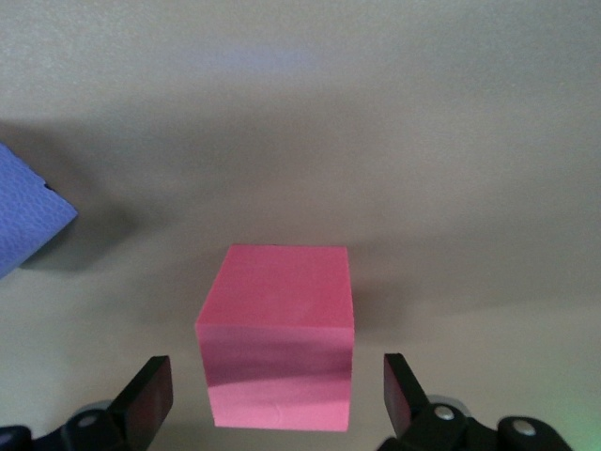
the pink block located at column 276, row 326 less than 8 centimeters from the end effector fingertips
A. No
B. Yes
B

